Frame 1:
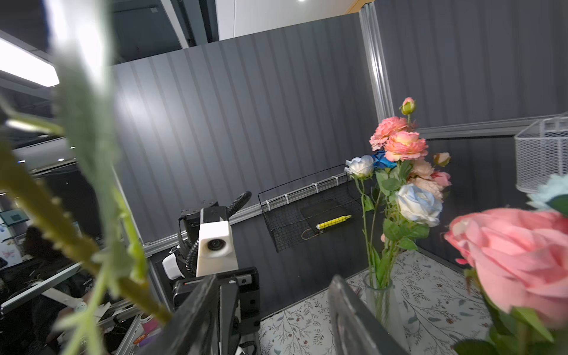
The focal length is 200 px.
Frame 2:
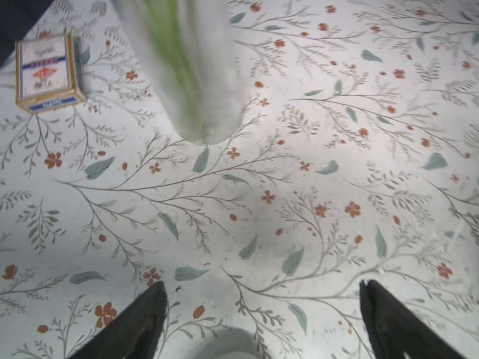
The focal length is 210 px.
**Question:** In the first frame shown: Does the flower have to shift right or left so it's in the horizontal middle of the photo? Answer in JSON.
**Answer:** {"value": "left"}

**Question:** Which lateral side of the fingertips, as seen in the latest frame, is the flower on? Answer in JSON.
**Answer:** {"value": "left"}

